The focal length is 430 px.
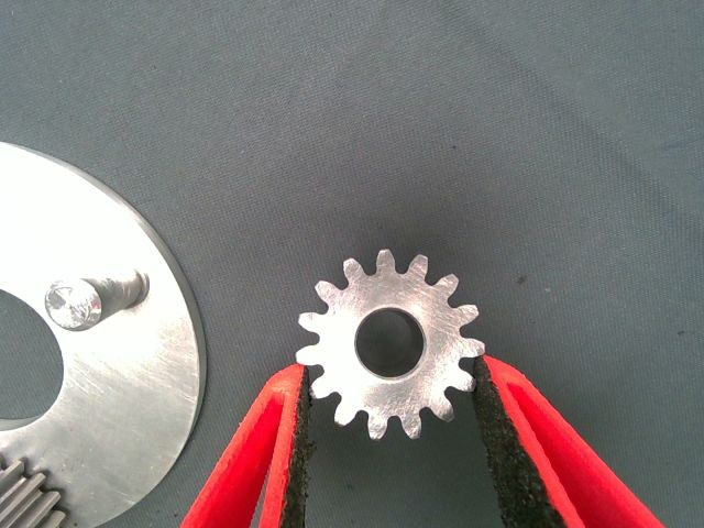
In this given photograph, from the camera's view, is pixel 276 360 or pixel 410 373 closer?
pixel 410 373

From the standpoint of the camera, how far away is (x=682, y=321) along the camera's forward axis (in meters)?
0.14

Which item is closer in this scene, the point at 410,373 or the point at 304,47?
the point at 410,373

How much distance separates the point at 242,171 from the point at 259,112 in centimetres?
1.8

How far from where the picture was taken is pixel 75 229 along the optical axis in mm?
125

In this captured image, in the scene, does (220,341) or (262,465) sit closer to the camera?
(262,465)

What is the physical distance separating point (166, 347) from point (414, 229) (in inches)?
3.38

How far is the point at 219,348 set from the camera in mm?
140

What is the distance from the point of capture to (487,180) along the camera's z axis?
0.430ft

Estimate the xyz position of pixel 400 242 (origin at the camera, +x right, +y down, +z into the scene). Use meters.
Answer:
(0.015, -0.009, 0.134)

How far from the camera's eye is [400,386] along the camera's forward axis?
0.09 metres

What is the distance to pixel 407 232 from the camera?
0.438 ft

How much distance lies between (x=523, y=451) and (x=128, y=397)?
121 mm

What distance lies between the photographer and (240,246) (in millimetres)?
133

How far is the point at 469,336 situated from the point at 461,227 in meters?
0.04

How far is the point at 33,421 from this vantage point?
0.452 feet

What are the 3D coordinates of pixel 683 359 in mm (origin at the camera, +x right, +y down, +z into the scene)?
(114, 30, 144)
